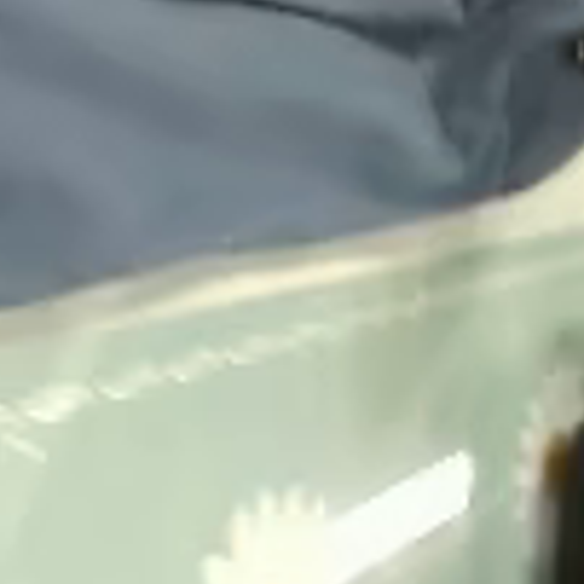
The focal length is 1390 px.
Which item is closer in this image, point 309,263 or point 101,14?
point 101,14

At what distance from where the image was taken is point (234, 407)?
0.477 metres

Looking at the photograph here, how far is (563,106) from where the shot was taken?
2.102ft

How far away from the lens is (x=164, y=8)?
422mm

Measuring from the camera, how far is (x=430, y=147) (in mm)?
598

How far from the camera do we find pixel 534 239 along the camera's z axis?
0.727 metres

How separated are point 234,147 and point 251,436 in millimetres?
102

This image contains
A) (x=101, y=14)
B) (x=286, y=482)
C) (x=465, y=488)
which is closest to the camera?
(x=101, y=14)

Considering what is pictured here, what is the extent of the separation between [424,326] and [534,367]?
14.7 cm

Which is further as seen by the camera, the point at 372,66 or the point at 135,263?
the point at 372,66

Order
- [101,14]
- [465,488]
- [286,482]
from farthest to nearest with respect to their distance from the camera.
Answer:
1. [465,488]
2. [286,482]
3. [101,14]

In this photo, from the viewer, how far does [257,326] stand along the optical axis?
488mm

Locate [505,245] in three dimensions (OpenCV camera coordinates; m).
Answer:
(0.104, -0.022, 0.693)

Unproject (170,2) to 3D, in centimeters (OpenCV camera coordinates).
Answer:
(-3.6, -8.6, 42.5)

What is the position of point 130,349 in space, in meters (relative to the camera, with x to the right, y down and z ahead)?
(-0.049, 0.017, 0.422)

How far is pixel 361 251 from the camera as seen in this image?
55.3 centimetres

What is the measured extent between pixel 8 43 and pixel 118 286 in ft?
0.274

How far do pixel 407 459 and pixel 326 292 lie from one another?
11.6 cm

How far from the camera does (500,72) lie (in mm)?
633

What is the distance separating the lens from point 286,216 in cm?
49.8

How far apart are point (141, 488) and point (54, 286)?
0.079m

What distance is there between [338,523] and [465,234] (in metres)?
0.162
